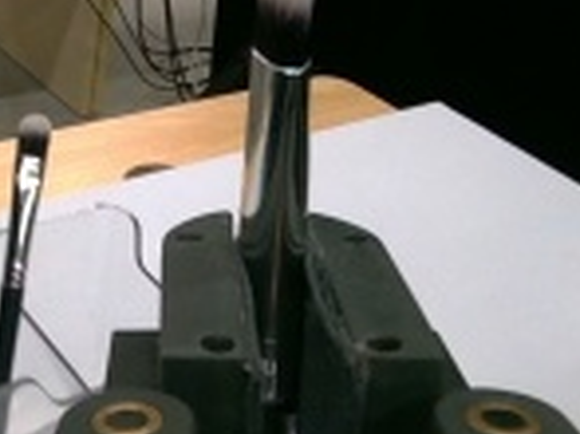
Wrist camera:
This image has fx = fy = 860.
**In this image, is the spot at pixel (13,13) over 40in away from the camera?**
Yes.

**In this image, is the spot at pixel (290,171) over 2in away from the camera?**
Yes.

**In this image, is the spot at pixel (408,218) over 10in away from the camera?**
Yes.

**In this image, is the spot at pixel (262,163) over 2.3in away from the camera?**
Yes.

**In this image, is the spot at pixel (69,274) over 22in away from the camera?**
No.

